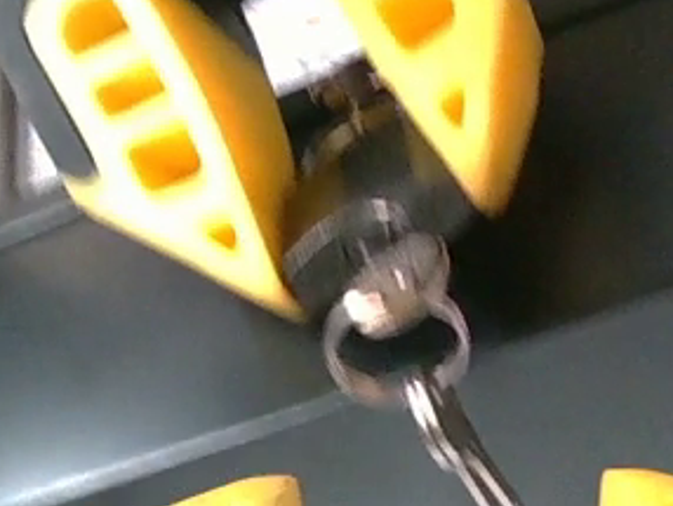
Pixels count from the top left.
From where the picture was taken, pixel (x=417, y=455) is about 165 mm away.
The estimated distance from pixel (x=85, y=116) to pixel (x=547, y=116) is 83 mm.
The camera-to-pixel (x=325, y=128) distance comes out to 176 mm.
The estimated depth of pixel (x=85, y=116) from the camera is 141 mm.
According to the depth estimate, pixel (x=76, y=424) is 171 mm from the camera.
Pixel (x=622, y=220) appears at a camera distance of 148 mm.
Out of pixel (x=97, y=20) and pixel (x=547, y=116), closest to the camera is pixel (x=97, y=20).
